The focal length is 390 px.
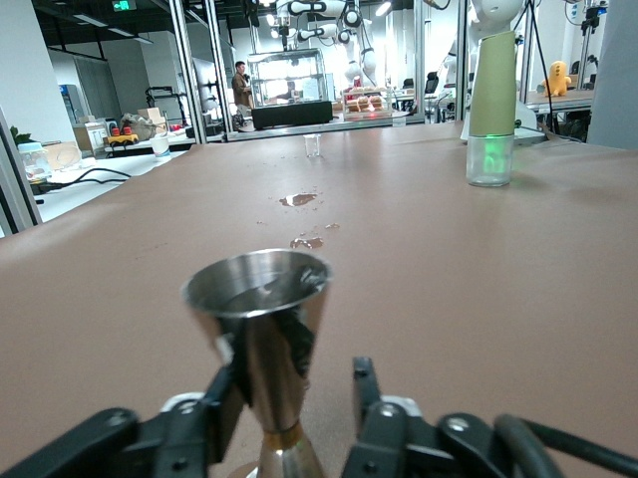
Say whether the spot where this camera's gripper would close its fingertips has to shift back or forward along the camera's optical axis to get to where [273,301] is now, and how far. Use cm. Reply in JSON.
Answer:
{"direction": "back", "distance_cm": 2.7}

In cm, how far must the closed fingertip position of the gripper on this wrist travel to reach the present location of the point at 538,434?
11.3

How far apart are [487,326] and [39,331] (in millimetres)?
378

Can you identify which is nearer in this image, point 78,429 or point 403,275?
point 78,429

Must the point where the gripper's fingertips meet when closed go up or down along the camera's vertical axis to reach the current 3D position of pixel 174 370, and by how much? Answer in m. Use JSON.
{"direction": "down", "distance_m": 0.028}

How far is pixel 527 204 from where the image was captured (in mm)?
542

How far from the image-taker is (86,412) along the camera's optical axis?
24.0 centimetres

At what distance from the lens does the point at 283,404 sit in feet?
0.422

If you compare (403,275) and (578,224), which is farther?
(578,224)

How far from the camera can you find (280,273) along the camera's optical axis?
139 mm

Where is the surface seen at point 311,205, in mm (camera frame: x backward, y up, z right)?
(-643, 63, -18)

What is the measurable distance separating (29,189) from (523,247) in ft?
2.498

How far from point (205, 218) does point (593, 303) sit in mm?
527

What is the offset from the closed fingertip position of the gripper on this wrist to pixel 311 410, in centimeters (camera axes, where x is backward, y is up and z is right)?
(-6.1, -3.6, 0.4)

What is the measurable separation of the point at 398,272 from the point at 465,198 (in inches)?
10.97

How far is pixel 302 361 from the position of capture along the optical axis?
0.403 ft

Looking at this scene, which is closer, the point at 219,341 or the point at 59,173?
the point at 219,341

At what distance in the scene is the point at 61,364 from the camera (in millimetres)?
288

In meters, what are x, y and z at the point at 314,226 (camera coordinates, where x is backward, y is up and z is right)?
(-0.541, 0.023, -0.011)

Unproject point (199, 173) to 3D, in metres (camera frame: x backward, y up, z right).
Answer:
(-1.053, 0.190, -0.334)

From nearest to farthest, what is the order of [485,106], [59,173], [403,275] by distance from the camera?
[403,275] < [485,106] < [59,173]

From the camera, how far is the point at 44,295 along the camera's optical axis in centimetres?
40.7

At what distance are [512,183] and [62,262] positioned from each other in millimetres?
690

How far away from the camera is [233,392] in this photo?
14.0 centimetres

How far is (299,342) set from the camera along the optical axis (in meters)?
0.116

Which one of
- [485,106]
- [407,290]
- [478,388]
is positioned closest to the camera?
[478,388]

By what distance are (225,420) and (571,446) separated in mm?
126
